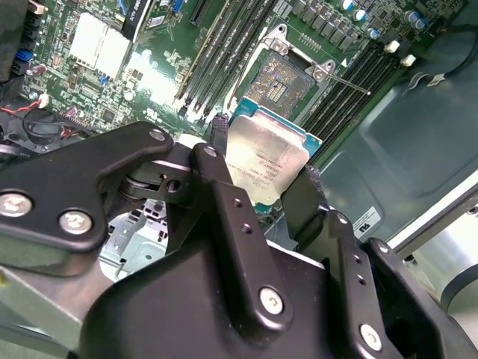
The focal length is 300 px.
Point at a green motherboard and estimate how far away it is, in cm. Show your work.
Position in the image: (113, 98)
Opposite edges: (45, 72), (405, 72)
Apparent span = 405 - 45 = 360 px
True span: about 34.1 cm
Distance = focal length * true span / apparent span = 300 * 34.1 / 360 = 28.4 cm
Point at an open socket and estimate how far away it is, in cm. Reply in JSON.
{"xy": [280, 78], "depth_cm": 27.9}
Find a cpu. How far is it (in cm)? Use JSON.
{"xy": [265, 160], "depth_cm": 14.6}
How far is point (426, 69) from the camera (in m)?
0.253
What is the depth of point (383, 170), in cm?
24.3
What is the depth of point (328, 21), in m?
0.254
